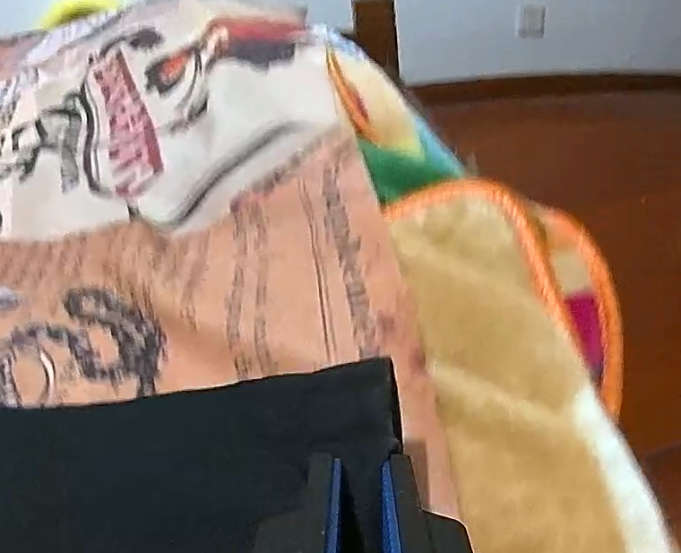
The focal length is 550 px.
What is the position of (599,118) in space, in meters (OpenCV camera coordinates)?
(0.759, -0.485, 1.471)

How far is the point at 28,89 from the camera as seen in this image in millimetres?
534

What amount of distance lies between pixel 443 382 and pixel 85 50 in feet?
1.885

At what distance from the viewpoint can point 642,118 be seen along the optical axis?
4.805 feet

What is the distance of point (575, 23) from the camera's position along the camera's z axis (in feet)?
4.948

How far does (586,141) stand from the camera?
1.368m

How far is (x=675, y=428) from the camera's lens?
2.295 feet

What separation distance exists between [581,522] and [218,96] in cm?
31.9

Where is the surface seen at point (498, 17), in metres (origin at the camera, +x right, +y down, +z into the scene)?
(0.461, -0.784, 1.480)

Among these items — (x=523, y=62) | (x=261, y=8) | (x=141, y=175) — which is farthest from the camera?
(x=523, y=62)

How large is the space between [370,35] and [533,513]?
828 millimetres

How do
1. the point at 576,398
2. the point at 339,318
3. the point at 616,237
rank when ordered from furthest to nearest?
the point at 616,237 → the point at 339,318 → the point at 576,398

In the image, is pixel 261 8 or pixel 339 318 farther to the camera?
pixel 261 8

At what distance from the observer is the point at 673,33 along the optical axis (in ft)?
5.063

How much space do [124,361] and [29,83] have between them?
49.5cm

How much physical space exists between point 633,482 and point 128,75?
0.484 metres

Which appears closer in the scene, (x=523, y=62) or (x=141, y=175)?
(x=141, y=175)

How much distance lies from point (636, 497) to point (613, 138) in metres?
1.457

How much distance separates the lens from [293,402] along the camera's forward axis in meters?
0.153

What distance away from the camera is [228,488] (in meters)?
0.138

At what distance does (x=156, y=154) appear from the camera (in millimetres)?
354

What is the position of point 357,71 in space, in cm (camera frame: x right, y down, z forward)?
(1.1, -14.0, 36.0)

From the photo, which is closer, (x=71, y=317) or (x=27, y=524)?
(x=27, y=524)
